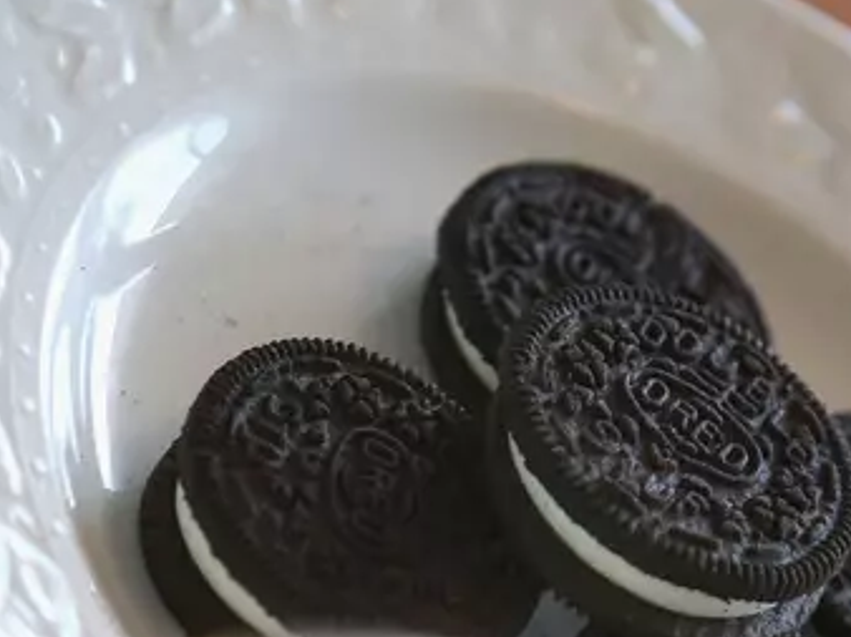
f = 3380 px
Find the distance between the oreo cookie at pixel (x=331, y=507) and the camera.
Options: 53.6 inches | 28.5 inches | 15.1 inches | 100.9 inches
15.1 inches
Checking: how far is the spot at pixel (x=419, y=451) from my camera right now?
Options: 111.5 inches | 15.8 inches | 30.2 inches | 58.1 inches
15.8 inches
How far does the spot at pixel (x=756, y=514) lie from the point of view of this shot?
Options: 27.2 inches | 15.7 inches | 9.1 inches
15.7 inches
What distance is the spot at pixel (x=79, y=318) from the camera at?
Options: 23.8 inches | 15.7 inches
15.7 inches
